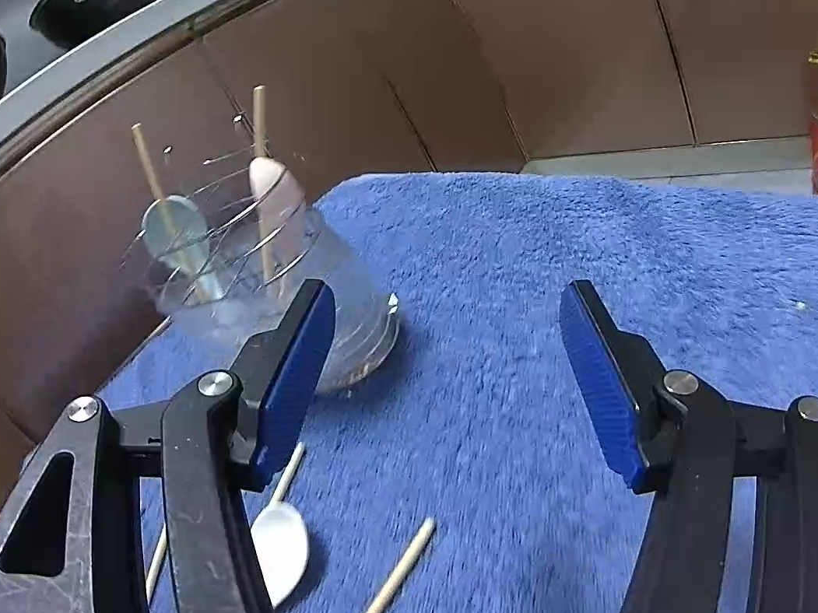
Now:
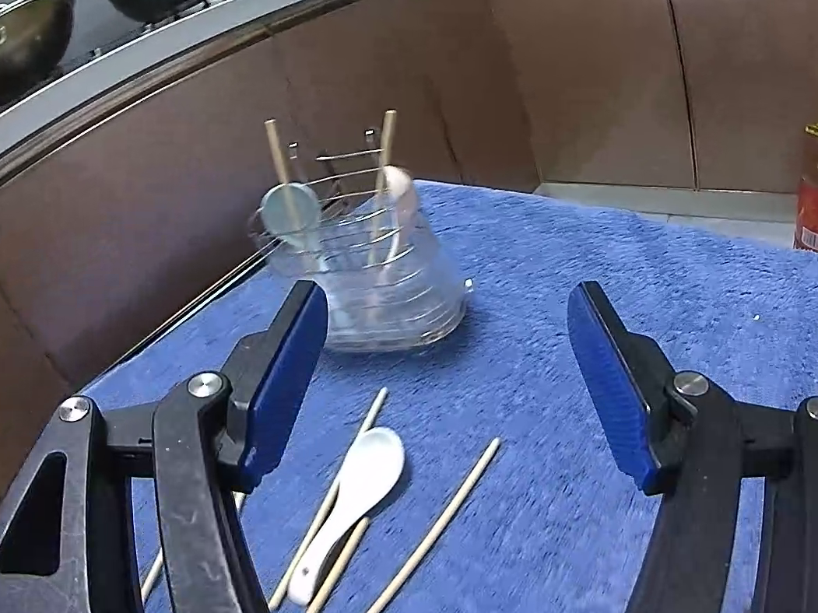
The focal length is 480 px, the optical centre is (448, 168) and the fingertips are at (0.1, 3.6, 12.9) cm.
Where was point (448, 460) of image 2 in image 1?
[372, 545]
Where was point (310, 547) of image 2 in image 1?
out of view
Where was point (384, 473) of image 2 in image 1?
[288, 563]
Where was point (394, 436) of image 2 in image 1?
[295, 513]
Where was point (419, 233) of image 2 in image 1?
[309, 240]
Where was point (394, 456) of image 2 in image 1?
[297, 540]
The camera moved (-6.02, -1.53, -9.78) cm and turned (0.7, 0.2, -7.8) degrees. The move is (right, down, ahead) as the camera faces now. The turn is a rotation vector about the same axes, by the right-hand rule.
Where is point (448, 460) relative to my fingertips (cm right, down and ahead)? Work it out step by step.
Match in image 1: (372, 545)
Lens distortion: too large to triangulate
Depth ≈ 26.6 cm
Right of the camera ≈ 0.0 cm
Down from the camera ≈ 18.8 cm
Offset = (right, down, depth) − fingertips = (0.0, 18.8, 26.6) − (0.1, 3.6, 12.9) = (-0.1, 15.2, 13.7) cm
Would the fingertips close on that exact spot? no
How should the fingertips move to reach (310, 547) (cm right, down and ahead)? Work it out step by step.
Match in image 1: out of view, so can't triangulate
Depth ≈ 21.2 cm
Right of the camera ≈ -8.3 cm
Down from the camera ≈ 22.8 cm
Offset = (right, down, depth) − fingertips = (-8.3, 22.8, 21.2) − (0.1, 3.6, 12.9) = (-8.4, 19.2, 8.3) cm
Would the fingertips close on that exact spot? no
